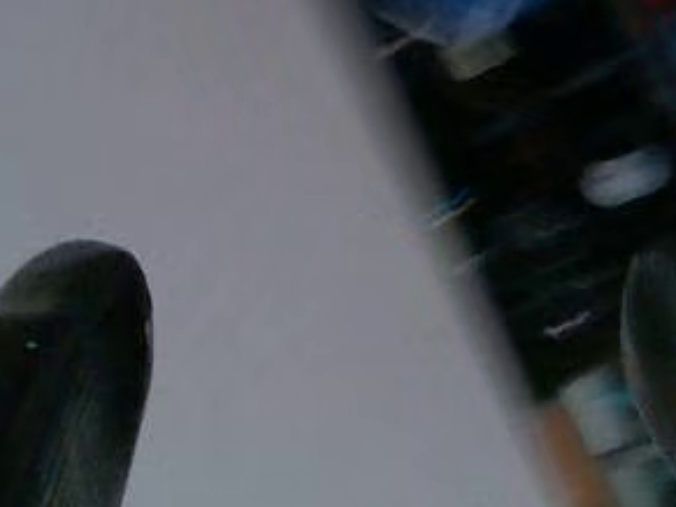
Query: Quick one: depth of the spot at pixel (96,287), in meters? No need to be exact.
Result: 0.09m or so.
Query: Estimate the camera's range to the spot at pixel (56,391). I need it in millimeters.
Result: About 71mm from the camera.
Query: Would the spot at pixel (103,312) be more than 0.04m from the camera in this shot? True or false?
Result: True
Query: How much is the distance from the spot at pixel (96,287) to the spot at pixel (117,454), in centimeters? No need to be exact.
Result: Best guess: 2cm.
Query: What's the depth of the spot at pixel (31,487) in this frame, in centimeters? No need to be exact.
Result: The spot at pixel (31,487) sits about 6cm away.
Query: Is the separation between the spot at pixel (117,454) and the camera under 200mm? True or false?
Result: True
